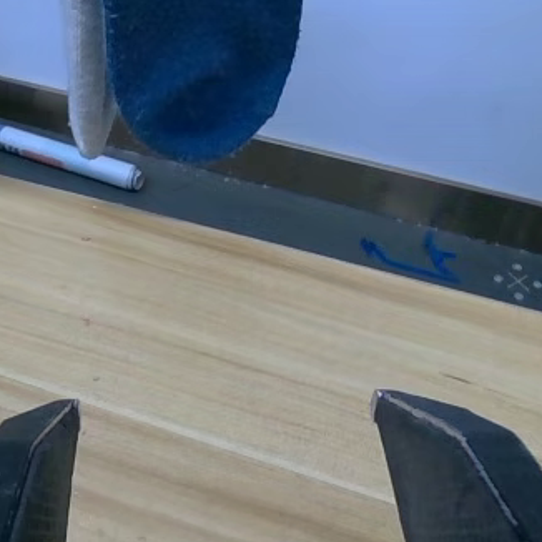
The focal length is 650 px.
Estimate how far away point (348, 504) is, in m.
0.206
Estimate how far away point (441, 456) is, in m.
0.080
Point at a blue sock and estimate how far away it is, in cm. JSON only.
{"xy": [200, 22], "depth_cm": 22.4}
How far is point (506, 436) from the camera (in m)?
0.076
